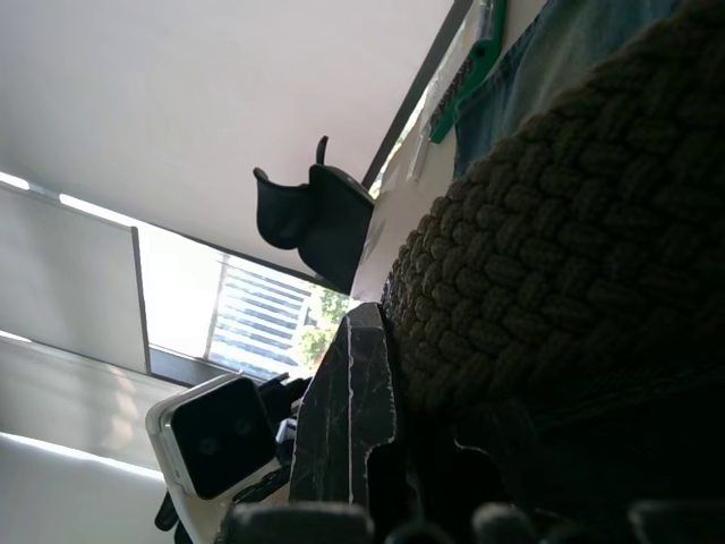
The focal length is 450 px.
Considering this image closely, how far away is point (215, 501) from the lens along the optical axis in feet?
0.583

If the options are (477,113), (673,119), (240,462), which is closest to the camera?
(673,119)

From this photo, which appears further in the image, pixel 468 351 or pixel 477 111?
pixel 477 111

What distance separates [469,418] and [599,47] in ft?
0.866

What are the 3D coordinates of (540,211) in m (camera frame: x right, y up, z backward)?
(0.025, 0.008, -0.062)

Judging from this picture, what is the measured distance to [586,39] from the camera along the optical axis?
0.266 meters

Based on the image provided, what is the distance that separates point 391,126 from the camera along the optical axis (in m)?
1.034

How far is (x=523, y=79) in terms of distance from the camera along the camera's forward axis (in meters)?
0.333

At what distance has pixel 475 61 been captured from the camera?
44.7 cm

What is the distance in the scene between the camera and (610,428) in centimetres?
7.3

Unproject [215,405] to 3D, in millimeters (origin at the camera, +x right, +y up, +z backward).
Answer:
(-63, -57, -188)

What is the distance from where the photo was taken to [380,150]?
1098 millimetres

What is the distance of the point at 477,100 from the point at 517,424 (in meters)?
0.426

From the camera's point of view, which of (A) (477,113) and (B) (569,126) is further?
(A) (477,113)

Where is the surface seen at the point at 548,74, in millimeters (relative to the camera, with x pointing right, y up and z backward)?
(126, 134, -301)

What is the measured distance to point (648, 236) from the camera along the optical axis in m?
0.061

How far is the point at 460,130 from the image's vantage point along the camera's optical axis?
0.448 m

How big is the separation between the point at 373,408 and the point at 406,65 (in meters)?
0.951

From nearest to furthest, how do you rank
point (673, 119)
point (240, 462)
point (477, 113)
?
point (673, 119) → point (240, 462) → point (477, 113)

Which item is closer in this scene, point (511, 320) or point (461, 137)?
point (511, 320)

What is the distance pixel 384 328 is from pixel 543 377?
27 mm
